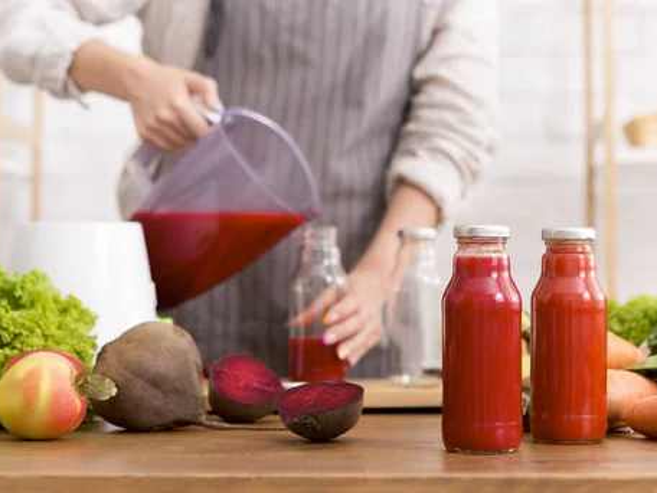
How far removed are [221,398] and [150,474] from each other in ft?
1.04

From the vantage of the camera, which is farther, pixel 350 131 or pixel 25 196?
pixel 25 196

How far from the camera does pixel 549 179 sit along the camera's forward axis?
114 inches

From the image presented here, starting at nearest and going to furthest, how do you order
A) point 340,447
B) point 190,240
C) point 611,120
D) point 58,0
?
1. point 340,447
2. point 190,240
3. point 58,0
4. point 611,120

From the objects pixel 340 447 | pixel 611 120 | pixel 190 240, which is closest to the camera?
pixel 340 447

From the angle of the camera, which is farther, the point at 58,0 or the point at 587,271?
the point at 58,0

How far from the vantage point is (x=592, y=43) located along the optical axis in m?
2.83

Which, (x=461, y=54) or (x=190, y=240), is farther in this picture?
(x=461, y=54)

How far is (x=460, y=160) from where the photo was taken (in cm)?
187

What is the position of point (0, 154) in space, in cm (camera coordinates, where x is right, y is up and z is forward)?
(-79, 22, 263)

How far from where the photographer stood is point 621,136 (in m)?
2.95

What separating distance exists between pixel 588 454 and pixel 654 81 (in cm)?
228

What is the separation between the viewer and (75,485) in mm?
703

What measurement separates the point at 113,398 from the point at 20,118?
2.16m

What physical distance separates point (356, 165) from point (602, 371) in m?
1.16

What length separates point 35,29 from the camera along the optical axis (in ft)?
5.50

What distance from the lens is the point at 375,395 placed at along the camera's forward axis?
3.89 ft

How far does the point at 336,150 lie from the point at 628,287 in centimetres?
123

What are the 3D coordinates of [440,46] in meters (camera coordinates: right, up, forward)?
(0.20, 0.36, 1.97)

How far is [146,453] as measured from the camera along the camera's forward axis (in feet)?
2.68

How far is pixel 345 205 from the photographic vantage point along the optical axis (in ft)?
6.58

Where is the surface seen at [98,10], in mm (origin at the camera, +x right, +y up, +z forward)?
(-395, 405, 1879)

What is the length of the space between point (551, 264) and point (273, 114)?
1.19m
